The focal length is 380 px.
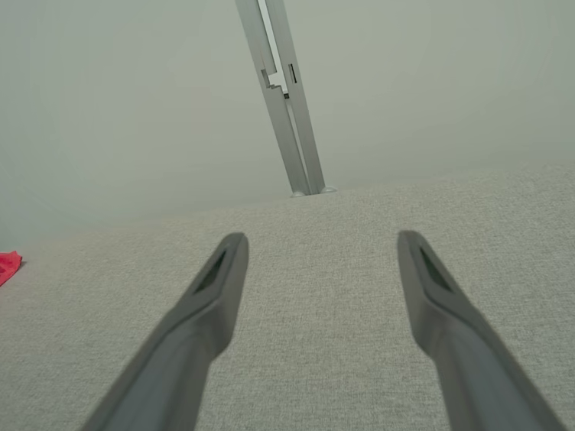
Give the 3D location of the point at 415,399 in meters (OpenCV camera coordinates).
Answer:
(0.077, 0.110, 0.221)

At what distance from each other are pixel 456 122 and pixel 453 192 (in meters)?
0.34

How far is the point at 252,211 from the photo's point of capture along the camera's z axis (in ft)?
1.65

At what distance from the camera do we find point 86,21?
0.73 m

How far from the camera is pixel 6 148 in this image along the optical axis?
3.025ft

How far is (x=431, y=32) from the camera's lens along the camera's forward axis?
0.62 m

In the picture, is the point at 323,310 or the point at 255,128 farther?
the point at 255,128

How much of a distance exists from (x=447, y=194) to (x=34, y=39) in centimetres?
84.2

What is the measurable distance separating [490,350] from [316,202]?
1.373ft

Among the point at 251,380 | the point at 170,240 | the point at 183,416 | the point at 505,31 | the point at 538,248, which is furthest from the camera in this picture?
the point at 505,31

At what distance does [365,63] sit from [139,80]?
0.45 metres

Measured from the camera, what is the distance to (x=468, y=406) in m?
0.07

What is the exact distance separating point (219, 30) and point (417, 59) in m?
0.36

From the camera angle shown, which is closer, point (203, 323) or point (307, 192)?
point (203, 323)

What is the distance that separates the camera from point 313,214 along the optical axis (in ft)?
1.47

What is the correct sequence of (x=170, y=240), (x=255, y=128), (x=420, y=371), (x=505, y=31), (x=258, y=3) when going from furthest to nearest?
(x=255, y=128) > (x=258, y=3) > (x=505, y=31) > (x=170, y=240) > (x=420, y=371)

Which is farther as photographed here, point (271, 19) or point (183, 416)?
point (271, 19)

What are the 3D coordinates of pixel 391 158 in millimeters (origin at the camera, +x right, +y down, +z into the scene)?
(211, -114, 749)

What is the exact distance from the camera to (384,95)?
69.1 cm

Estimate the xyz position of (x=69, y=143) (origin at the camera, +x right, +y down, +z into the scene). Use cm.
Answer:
(-49.5, -16.4, 88.0)

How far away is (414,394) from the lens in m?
0.22

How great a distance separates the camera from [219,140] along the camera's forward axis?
804 mm

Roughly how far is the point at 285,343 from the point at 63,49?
0.79 m
